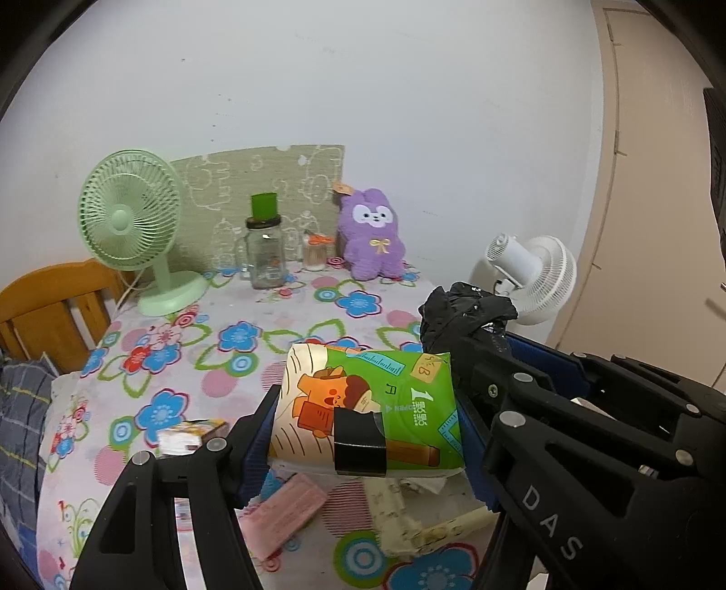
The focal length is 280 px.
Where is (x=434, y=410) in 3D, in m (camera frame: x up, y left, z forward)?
(-0.034, -0.025, 0.097)

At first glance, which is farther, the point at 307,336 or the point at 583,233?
the point at 583,233

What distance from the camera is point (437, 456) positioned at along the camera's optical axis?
0.088 m

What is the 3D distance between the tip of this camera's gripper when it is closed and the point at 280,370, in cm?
25.6

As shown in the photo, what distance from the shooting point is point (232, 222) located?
1.876ft

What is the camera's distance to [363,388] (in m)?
0.103

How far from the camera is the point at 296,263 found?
25.59 inches

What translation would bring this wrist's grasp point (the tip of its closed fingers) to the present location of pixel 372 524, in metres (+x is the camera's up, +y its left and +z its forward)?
(-0.146, -0.006, 0.065)

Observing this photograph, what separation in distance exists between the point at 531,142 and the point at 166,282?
1.085 m

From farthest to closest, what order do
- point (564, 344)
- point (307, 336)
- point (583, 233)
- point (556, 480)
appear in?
point (564, 344), point (583, 233), point (307, 336), point (556, 480)

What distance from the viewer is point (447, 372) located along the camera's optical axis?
4.31 inches

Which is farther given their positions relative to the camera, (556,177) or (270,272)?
(556,177)

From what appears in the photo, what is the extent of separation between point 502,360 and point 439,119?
2.353ft

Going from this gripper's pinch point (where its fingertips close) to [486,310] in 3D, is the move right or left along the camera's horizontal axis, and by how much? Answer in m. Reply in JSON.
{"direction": "right", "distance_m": 0.058}

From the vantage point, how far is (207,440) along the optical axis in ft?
0.668

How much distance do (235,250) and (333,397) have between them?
24.48 inches

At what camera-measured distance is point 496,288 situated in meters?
0.738

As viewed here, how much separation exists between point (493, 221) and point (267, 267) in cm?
68.6

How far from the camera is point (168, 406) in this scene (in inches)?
10.97

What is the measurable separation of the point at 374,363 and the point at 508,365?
0.053 meters

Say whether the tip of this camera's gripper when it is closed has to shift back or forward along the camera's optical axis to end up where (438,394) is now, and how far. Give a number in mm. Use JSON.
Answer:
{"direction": "back", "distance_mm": 28}

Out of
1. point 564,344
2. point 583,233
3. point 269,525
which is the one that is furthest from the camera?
point 564,344

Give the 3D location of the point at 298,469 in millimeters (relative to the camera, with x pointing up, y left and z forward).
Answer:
(-54, 24, 86)

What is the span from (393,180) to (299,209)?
242 mm

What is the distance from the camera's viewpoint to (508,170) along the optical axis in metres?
0.698

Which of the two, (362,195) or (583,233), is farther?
(583,233)

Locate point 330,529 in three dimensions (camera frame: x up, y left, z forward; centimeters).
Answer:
(-18.6, 3.1, 19.3)
